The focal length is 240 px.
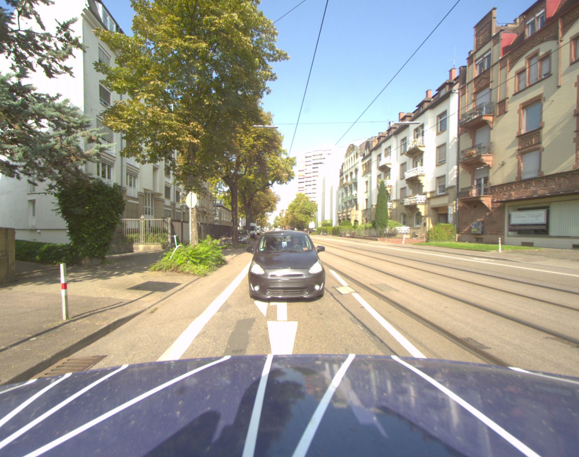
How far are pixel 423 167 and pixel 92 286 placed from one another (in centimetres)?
3332

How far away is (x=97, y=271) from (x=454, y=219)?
29.9 meters

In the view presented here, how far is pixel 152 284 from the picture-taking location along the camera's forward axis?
6840 mm

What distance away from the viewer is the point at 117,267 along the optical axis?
902 centimetres

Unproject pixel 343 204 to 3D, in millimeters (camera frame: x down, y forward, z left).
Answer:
(-6028, 62595, -13299)

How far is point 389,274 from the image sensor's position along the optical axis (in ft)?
28.3

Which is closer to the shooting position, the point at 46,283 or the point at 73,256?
the point at 46,283

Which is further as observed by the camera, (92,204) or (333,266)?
(333,266)

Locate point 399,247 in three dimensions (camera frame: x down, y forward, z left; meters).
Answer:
(1.74, 22.58, -9.71)

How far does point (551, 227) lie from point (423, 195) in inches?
538

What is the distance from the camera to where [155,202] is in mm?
26936

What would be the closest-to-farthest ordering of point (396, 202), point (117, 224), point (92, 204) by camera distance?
1. point (92, 204)
2. point (117, 224)
3. point (396, 202)

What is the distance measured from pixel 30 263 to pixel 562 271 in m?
22.1

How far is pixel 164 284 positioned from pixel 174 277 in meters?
1.03

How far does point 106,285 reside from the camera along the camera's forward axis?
6368 mm

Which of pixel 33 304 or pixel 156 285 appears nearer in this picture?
pixel 33 304

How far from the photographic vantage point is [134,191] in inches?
870

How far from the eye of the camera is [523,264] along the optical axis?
12927mm

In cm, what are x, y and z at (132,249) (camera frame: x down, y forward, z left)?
(146, 1555, 1076)

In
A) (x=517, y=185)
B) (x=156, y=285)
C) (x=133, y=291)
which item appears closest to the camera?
(x=133, y=291)

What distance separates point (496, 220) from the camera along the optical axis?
22071mm

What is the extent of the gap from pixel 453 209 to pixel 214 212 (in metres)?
45.5

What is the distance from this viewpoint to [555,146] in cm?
1799
